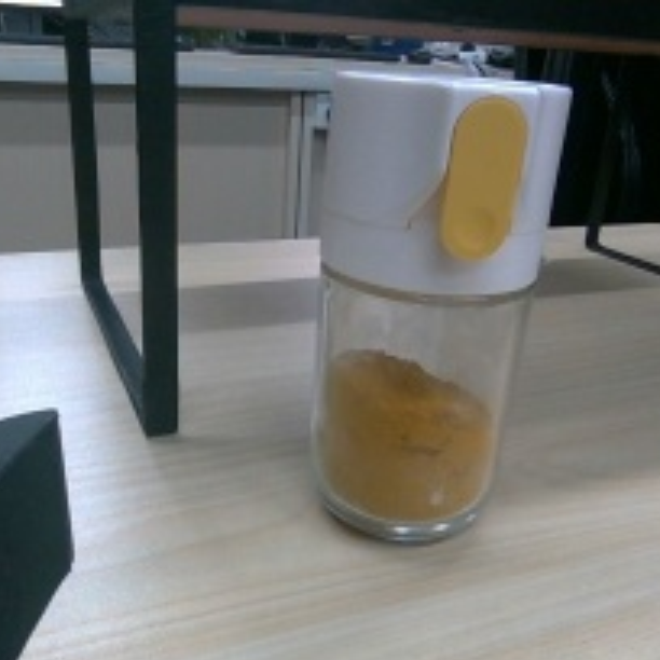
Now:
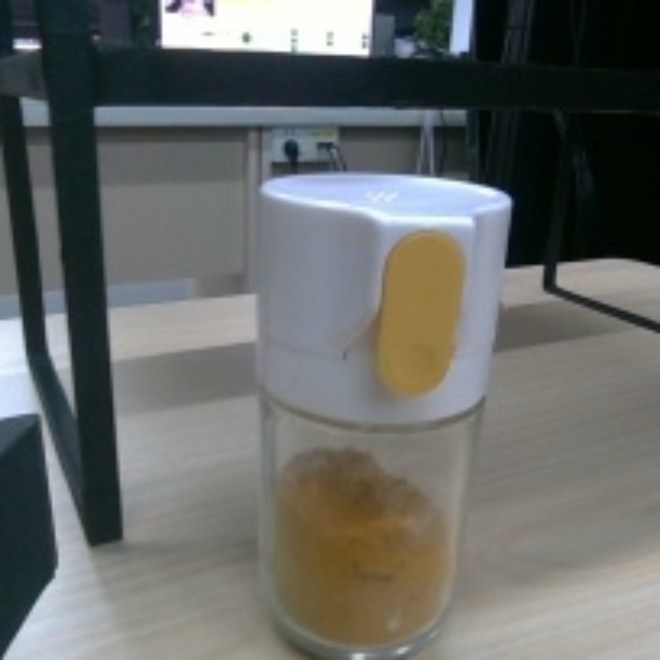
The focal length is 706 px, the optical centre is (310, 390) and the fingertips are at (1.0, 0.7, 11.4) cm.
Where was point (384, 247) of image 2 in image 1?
[454, 111]
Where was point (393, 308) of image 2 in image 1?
[458, 173]
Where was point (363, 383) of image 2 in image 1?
[425, 252]
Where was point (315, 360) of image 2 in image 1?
[379, 232]
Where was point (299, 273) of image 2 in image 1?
[370, 145]
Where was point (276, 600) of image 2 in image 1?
[324, 478]
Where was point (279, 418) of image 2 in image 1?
[339, 293]
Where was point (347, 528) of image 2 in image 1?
[398, 401]
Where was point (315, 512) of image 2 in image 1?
[369, 385]
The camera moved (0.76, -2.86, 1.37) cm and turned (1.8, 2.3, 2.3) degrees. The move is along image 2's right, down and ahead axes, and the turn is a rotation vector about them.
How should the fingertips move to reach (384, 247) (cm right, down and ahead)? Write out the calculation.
In image 1: (454, 111)
Lens distortion: small
With the camera's turn undone = (454, 111) rotated by (-1.8, -2.3, -2.3) degrees = (413, 133)
Disparity in y = 133 - 247 = -114 px
Pixels from centre = 133 - 390 = -257 px
Depth = (focal length · move down - pixels from centre · move ahead) / disparity = (706 · (-2.86) - (-257) · 1.37) / (-114) = (-2019.16 - (-352.09)) / (-114) = -1667.07 / (-114) = 14.6 cm
Right of the camera = (x - centre x) · depth / focal length = (384 - 310) · 14.6 / 706 = 1.5 cm
Down from the camera = (y - centre y) · depth / focal length = (247 - 390) · 14.6 / 706 = -3.0 cm
From the fingertips = (right, down, depth) - fingertips = (1.5, -3.0, 14.6) - (1.0, 0.7, 11.4) = (0.5, -3.7, 3.2) cm
Between the fingers? no
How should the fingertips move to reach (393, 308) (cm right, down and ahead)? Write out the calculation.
In image 1: (458, 173)
Lens distortion: small
With the camera's turn undone = (458, 173) rotated by (-1.8, -2.3, -2.3) degrees = (419, 193)
Disparity in y = 193 - 308 = -115 px
Pixels from centre = 193 - 390 = -197 px
Depth = (focal length · move down - pixels from centre · move ahead) / disparity = (706 · (-2.86) - (-197) · 1.37) / (-115) = (-2019.16 - (-269.89)) / (-115) = -1749.27 / (-115) = 15.2 cm
Right of the camera = (x - centre x) · depth / focal length = (393 - 310) · 15.2 / 706 = 1.8 cm
Down from the camera = (y - centre y) · depth / focal length = (308 - 390) · 15.2 / 706 = -1.8 cm
From the fingertips = (right, down, depth) - fingertips = (1.8, -1.8, 15.2) - (1.0, 0.7, 11.4) = (0.8, -2.5, 3.8) cm
Between the fingers? no
